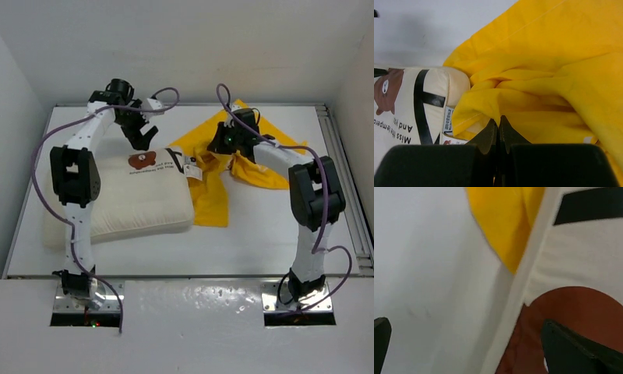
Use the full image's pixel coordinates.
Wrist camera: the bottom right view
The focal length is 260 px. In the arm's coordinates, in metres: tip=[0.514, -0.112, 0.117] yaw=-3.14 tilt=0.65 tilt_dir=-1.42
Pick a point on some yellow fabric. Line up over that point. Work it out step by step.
Yellow fabric: at (505, 188)
Going straight down, the gripper lands at: (479, 290)
Error right in the picture ~ 0.021 m
Error up in the picture ~ 0.088 m
Picture right, in the arm's axes = (cos(yaw), sin(yaw)) = (cos(-3.14), sin(-3.14)) = (-1.000, -0.002)
Picture up, in the arm's axes = (-sin(yaw), cos(yaw)) = (0.002, -1.000)
Move = error right * picture right + error up * picture up = 0.021 * (-1.000, -0.002) + 0.088 * (0.002, -1.000) = (-0.021, -0.088) m
Goal = tip + move = (0.514, -0.112) + (-0.021, -0.088) = (0.493, -0.200) m
Distance to move = sqrt((-0.021)**2 + (-0.088)**2) = 0.090 m
Lined up before the move (within 0.02 m)? 0.090 >= 0.02, so no
